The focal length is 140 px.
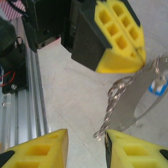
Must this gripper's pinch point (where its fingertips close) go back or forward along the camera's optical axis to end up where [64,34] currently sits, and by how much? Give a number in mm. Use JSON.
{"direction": "forward", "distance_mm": 46}

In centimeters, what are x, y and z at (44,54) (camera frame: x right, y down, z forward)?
(-12.8, -9.4, 43.9)

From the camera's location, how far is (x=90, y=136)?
273 millimetres

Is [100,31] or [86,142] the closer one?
[100,31]

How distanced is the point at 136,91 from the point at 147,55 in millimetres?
273

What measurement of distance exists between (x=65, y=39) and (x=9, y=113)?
274mm

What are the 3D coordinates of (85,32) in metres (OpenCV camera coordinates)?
(0.001, -0.041, 0.108)

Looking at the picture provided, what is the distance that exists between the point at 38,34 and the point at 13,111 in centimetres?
27.7

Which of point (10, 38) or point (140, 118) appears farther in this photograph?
point (10, 38)

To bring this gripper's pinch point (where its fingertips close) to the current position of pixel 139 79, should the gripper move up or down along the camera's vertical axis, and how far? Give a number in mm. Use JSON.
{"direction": "up", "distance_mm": 40}

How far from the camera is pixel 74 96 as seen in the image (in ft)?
1.09

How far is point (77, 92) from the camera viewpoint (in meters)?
0.34

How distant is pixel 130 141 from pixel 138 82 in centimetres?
7.3

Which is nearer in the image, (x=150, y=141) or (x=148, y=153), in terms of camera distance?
(x=148, y=153)

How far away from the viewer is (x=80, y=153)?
0.26 metres

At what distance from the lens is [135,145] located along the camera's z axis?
0.07 meters

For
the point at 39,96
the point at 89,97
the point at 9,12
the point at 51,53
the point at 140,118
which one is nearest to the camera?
the point at 140,118

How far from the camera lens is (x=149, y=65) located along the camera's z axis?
0.12 meters

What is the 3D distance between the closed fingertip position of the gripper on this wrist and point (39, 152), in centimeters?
3.2

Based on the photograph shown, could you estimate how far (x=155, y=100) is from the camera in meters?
0.29

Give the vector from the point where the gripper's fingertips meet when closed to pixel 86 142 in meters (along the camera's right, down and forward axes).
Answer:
(0.003, 0.079, 0.174)

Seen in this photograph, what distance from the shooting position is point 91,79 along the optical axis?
35.2cm

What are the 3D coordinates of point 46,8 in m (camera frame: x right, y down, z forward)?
(-0.027, -0.055, 0.100)

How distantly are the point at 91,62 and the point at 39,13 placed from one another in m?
0.06

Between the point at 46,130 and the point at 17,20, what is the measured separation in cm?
53.4

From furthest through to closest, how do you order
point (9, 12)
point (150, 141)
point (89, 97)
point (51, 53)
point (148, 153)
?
point (9, 12) → point (51, 53) → point (89, 97) → point (150, 141) → point (148, 153)

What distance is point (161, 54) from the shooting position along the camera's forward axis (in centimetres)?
36.3
